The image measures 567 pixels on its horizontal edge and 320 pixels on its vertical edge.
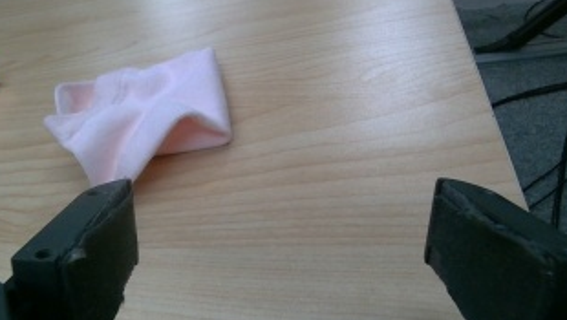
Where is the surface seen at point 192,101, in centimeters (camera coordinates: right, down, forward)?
(-4.7, -3.0, 20.2)

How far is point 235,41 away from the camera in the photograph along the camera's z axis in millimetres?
263

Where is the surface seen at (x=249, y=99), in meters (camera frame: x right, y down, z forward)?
(-0.018, -0.032, 0.213)

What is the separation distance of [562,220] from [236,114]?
0.934m

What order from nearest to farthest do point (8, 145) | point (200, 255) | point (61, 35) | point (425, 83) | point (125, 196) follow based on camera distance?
1. point (125, 196)
2. point (200, 255)
3. point (425, 83)
4. point (8, 145)
5. point (61, 35)

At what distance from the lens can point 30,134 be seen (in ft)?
0.762

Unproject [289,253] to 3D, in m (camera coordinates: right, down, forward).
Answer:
(0.002, 0.034, 0.142)

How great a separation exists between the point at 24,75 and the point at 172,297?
25.3 cm

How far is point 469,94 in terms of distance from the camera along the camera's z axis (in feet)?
0.612

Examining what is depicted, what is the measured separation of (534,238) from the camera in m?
0.071

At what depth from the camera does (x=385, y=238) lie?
5.53 inches

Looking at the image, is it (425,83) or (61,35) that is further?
(61,35)

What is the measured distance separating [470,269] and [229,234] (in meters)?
0.091

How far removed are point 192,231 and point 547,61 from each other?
1395mm

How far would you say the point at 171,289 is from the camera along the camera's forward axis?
13.8cm

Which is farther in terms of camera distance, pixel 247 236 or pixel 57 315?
pixel 247 236

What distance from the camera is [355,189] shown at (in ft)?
0.517

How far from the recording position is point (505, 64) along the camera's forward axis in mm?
1271

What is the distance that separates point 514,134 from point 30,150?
113.3 centimetres

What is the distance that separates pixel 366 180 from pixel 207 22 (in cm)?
19.1

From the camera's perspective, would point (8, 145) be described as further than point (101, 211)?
Yes

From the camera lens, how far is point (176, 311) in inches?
5.19

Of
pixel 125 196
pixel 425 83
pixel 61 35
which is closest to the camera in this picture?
pixel 125 196
